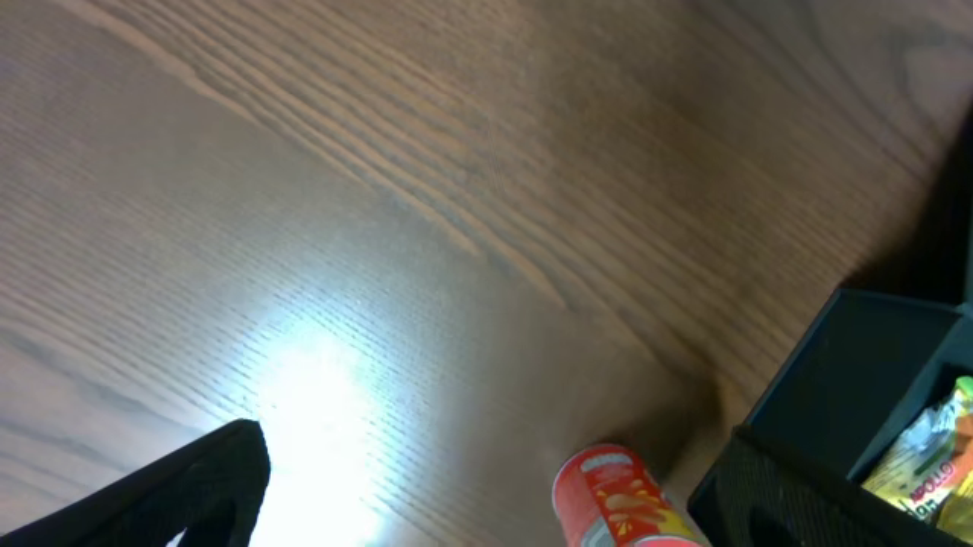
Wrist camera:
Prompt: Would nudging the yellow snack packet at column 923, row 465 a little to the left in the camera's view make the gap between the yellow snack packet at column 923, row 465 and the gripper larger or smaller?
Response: smaller

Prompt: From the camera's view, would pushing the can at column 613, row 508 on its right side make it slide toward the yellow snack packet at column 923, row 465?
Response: no

